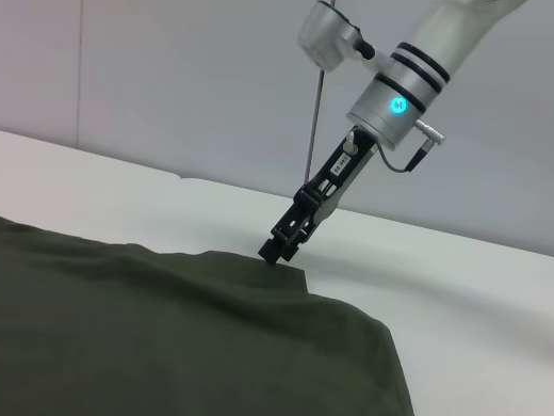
pixel of the grey wall: (149, 53)
measured distance the point at (62, 28) to the point at (507, 401): 0.771 metres.
sensor-to-point at (97, 239) distance: 0.661 metres.
